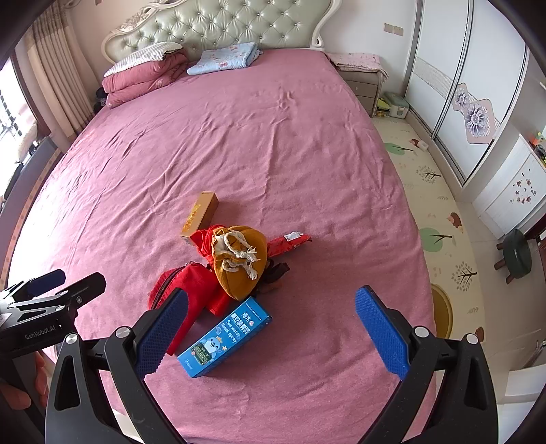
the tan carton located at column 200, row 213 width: 5.2 centimetres
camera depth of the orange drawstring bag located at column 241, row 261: 27.2 centimetres
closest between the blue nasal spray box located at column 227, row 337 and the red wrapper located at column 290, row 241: the blue nasal spray box
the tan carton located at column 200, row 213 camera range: 43.4 centimetres
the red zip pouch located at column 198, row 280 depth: 32.3 centimetres
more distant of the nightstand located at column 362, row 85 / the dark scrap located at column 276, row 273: the nightstand
